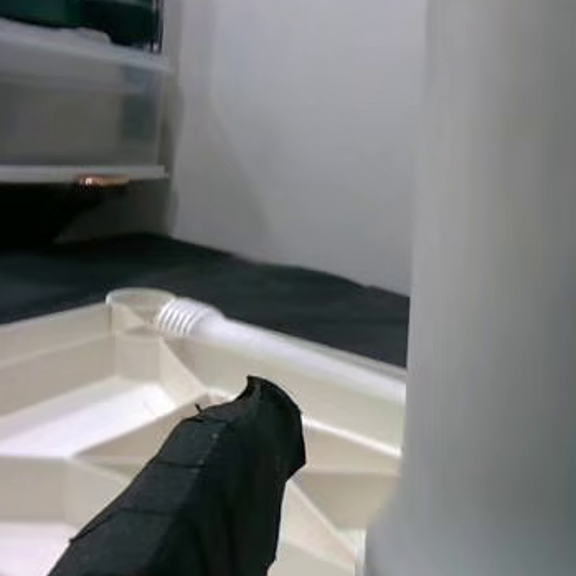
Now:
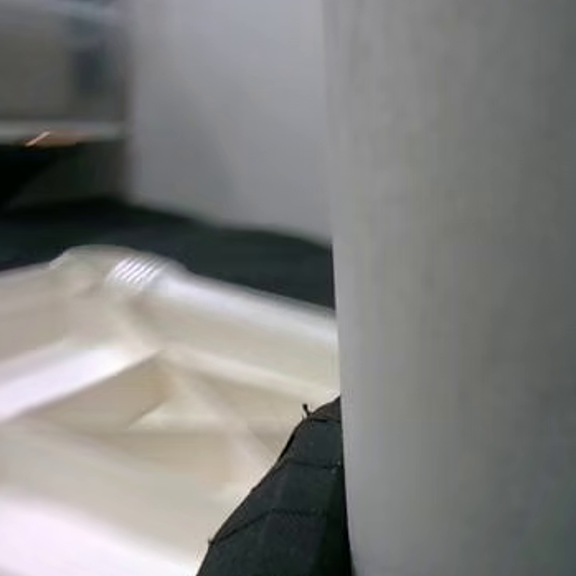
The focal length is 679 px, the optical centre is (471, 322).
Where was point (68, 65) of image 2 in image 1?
[118, 110]
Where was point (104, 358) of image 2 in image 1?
[155, 396]
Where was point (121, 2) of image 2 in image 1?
[169, 53]
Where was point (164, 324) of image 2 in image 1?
[209, 363]
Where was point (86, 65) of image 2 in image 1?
[134, 111]
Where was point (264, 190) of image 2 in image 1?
[298, 231]
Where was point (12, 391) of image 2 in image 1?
[71, 426]
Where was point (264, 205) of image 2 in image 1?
[297, 245]
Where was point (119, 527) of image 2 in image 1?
hidden
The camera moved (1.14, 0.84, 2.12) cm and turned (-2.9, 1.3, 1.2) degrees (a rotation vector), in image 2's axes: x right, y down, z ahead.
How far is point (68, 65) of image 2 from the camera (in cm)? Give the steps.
Same point in image 1: (118, 110)
Lens distortion: too large to triangulate
Estimated depth: about 79.1 cm
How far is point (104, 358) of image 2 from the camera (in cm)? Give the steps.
Same point in image 1: (155, 396)
Lens distortion: small
Without the rotation = (155, 396) rotated by (2.9, -1.3, -1.2) degrees = (139, 369)
Parallax in x = 139 - 104 = 35 px
Pixels from centre = 139 - 471 = -332 px
Depth = (focal length * move right - pixels from centre * move ahead) / parallax = (679 * 1.14 - (-332) * 2.12) / 35 = (774.06 - (-703.84)) / 35 = 1477.9 / 35 = 42.2 cm
